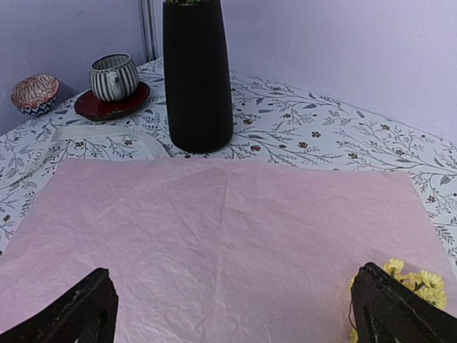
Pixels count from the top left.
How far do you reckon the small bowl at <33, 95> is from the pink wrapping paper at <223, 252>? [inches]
22.3 inches or so.
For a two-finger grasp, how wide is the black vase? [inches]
Around 3.3 inches across.
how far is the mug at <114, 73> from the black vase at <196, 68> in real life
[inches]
Around 8.8 inches, point to point.
